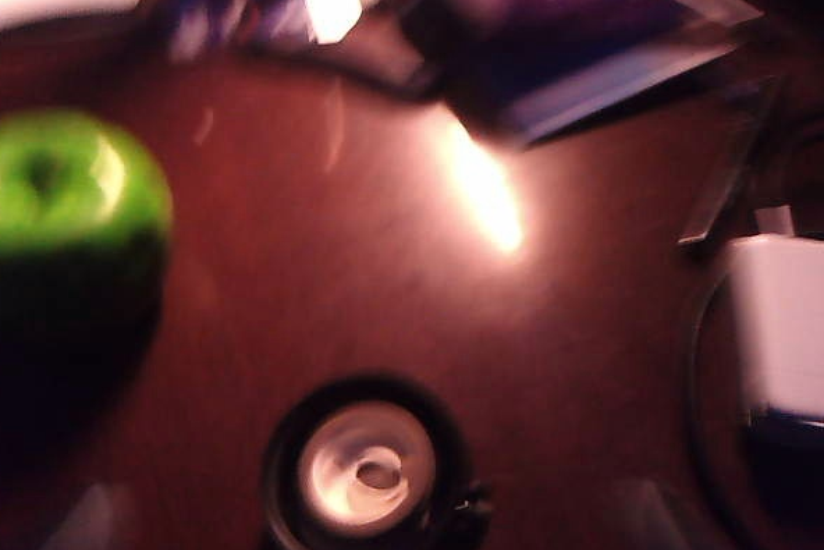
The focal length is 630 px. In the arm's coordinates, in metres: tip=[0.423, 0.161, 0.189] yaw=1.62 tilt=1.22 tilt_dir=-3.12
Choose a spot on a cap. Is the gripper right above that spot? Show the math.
Cap: pixel (369, 472)
Going straight down, the gripper lands: below the picture
Offset right in the picture: about -0.005 m
Offset up in the picture: about 0.032 m
Picture right, in the arm's axes = (cos(yaw), sin(yaw)) = (cos(1.62), sin(1.62)) = (-0.049, 0.999)
Picture up, in the arm's axes = (-sin(yaw), cos(yaw)) = (-0.999, -0.049)
Move = offset right * picture right + offset up * picture up = -0.005 * (-0.049, 0.999) + 0.032 * (-0.999, -0.049) = (-0.032, -0.007) m
New position = tip + move = (0.423, 0.161) + (-0.032, -0.007) = (0.391, 0.154) m
Length of the move = sqrt((-0.032)^2 + (-0.007)^2) = 0.033 m
Lined up (within 0.02 m)? 0.033 >= 0.02, so no
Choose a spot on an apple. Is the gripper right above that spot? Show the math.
Apple: pixel (64, 208)
Going straight down, the gripper lands: below the picture
Offset right in the picture: about -0.110 m
Offset up in the picture: about 0.106 m
Picture right, in the arm's axes = (cos(yaw), sin(yaw)) = (cos(1.62), sin(1.62)) = (-0.049, 0.999)
Picture up, in the arm's axes = (-sin(yaw), cos(yaw)) = (-0.999, -0.049)
Move = offset right * picture right + offset up * picture up = -0.110 * (-0.049, 0.999) + 0.106 * (-0.999, -0.049) = (-0.101, -0.115) m
New position = tip + move = (0.423, 0.161) + (-0.101, -0.115) = (0.322, 0.046) m
Length of the move = sqrt((-0.101)^2 + (-0.115)^2) = 0.153 m
Lined up (within 0.02 m)? 0.153 >= 0.02, so no
